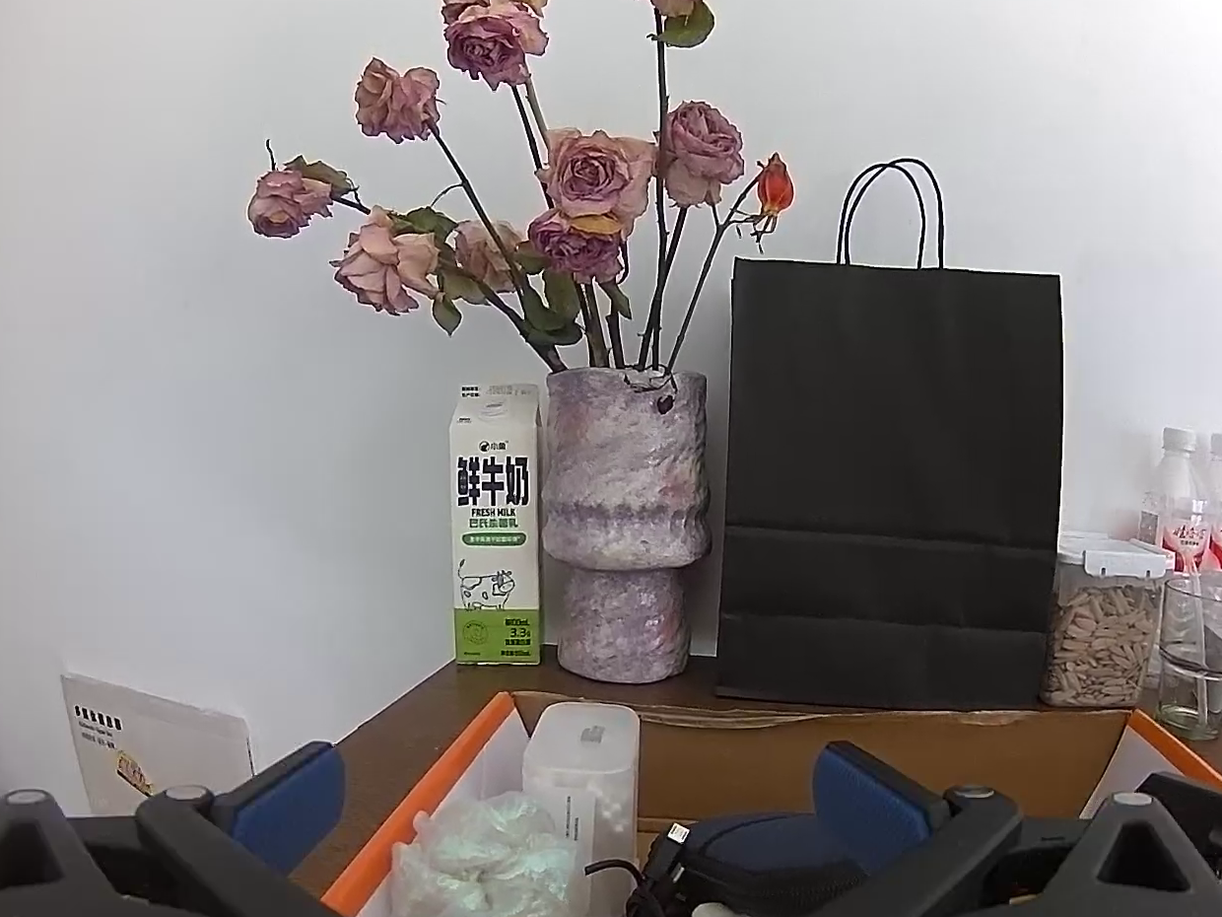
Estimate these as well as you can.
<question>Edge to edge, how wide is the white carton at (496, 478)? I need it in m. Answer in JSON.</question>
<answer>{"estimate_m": 0.070}</answer>
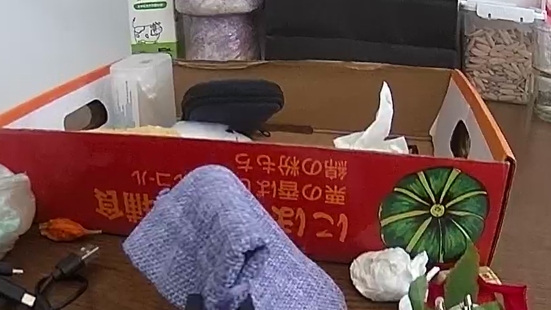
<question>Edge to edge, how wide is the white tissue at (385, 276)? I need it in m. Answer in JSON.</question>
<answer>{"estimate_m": 0.027}</answer>
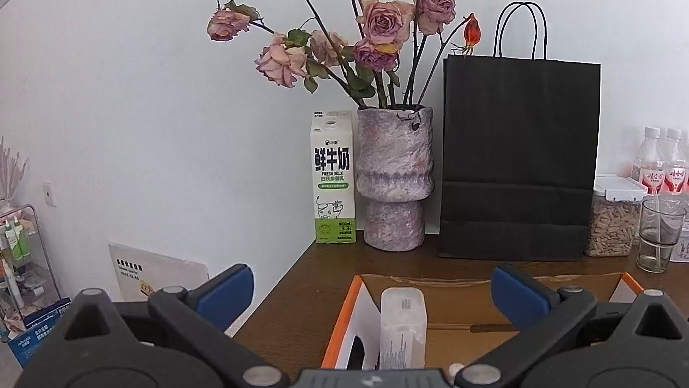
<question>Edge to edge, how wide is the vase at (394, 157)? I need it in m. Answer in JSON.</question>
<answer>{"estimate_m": 0.129}</answer>
